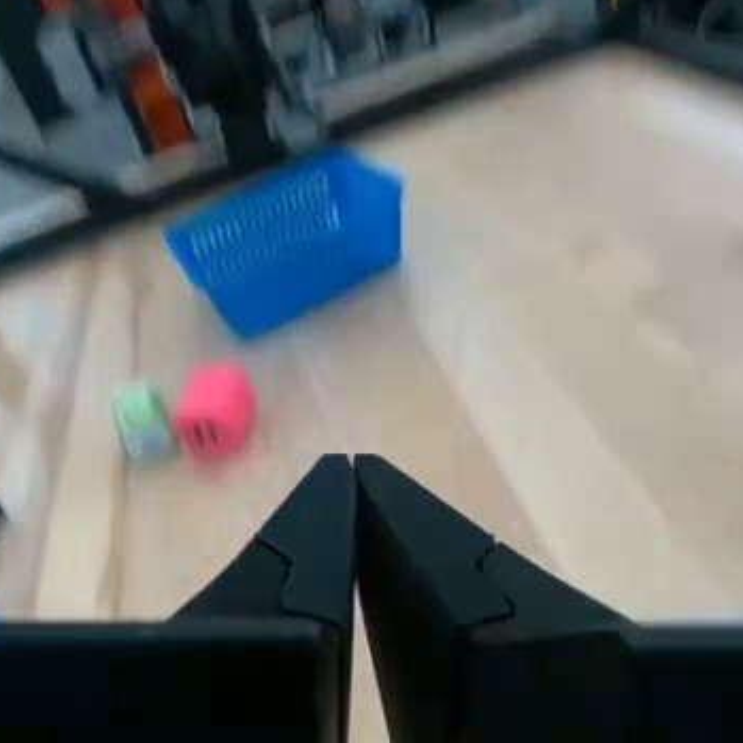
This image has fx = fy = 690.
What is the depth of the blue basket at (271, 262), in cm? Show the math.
Real size ≈ 14.4 cm
Opposite edges: (200, 289), (401, 186)
Size in the image = √((401 − 200)² + (289 − 186)²) = 226 px
Distance from the camera = focal length × real size / size in the image = 690 × 14.4 / 226 = 44.0 cm
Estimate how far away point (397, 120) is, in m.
0.684
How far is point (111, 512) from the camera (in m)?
0.377
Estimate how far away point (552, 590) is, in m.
0.063
